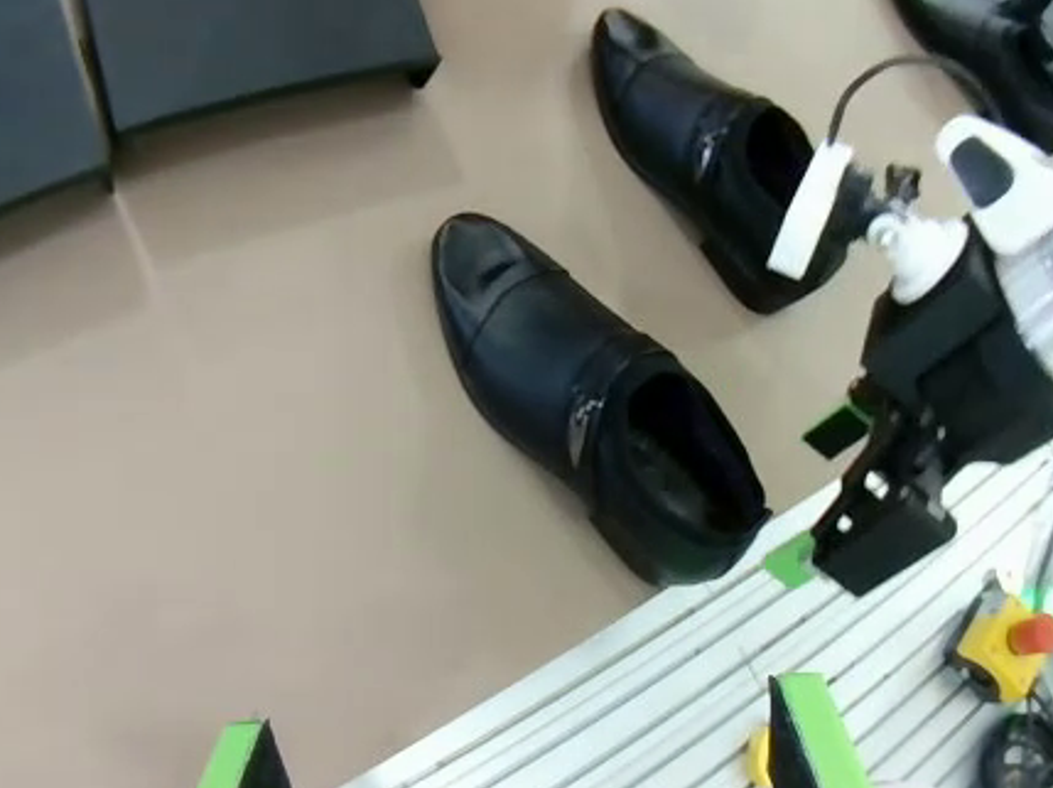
- object length the shoe at <578, 389>: 0.266 m
- range to the shoe at <578, 389>: 0.493 m
- the shoe at <578, 389> real width: 0.096 m
